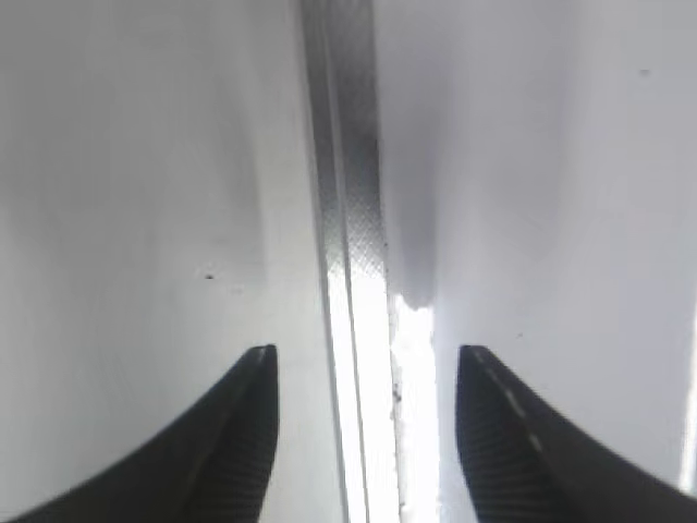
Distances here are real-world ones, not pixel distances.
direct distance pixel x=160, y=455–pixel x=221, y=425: 1.0 centimetres
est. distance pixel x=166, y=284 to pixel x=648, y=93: 12.4 centimetres
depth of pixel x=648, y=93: 12.4 centimetres
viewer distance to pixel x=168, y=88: 12.0 centimetres
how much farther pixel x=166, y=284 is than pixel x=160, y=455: 6.0 centimetres
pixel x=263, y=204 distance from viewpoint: 13.0 centimetres
